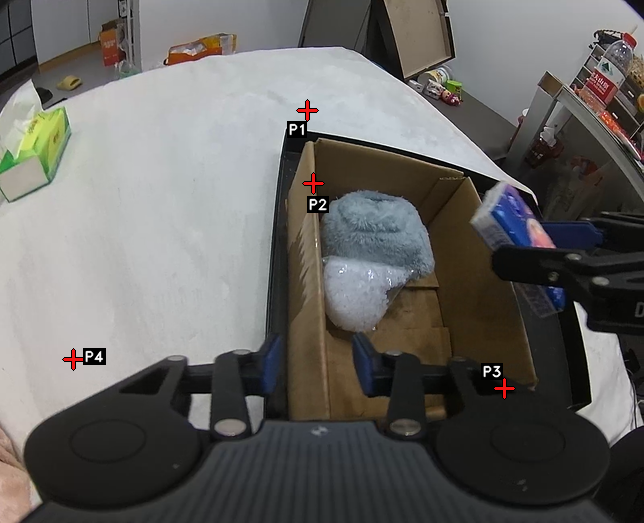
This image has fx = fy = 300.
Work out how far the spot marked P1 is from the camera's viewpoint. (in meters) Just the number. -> 0.440
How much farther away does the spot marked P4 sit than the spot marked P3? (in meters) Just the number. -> 0.116
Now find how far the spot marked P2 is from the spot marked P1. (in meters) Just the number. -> 0.320
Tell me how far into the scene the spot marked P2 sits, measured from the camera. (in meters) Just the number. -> 0.192
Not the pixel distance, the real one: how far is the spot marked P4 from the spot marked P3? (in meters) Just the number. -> 0.294
